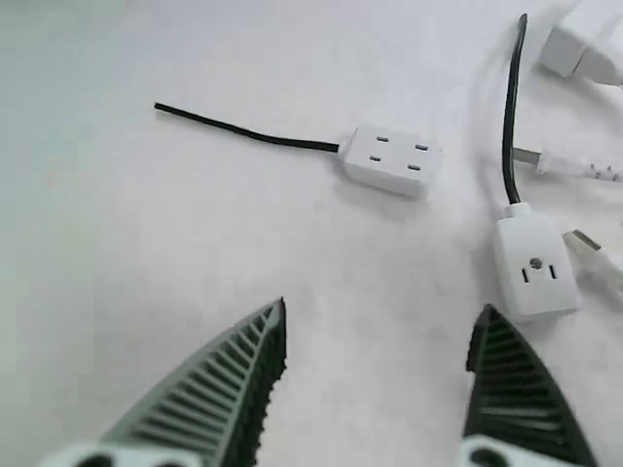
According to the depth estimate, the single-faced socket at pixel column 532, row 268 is 20 cm from the camera.
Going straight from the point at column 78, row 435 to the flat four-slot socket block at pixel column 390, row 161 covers 23 cm.
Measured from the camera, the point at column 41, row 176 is 30 cm away.
